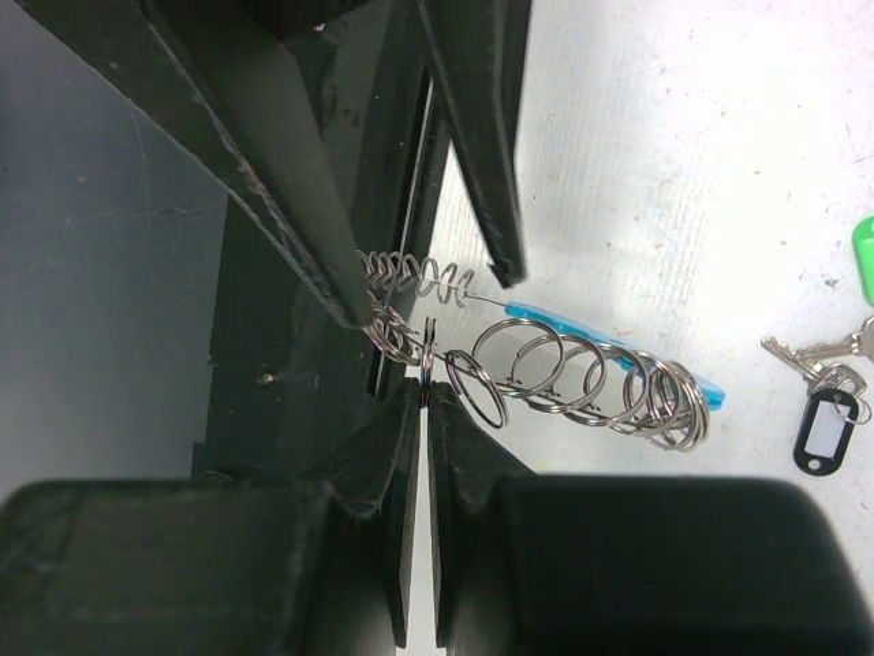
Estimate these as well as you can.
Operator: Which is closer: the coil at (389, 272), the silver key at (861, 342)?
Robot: silver key
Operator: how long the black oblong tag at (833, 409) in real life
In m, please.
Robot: 0.049
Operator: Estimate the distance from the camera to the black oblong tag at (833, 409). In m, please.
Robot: 0.280
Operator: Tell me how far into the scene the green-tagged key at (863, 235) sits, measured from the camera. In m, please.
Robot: 0.270
